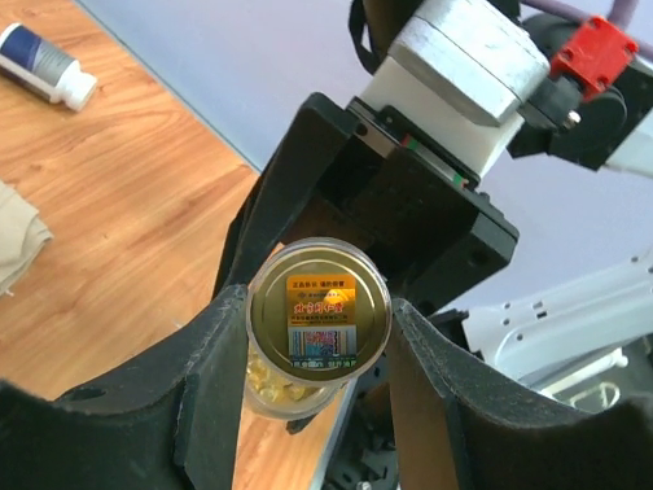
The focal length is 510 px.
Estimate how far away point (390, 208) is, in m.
0.21
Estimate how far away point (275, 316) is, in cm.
13.6
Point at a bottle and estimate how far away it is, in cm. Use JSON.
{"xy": [23, 57], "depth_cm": 48.0}
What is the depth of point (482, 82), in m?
0.15
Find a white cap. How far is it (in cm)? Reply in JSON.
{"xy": [82, 83], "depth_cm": 50.9}
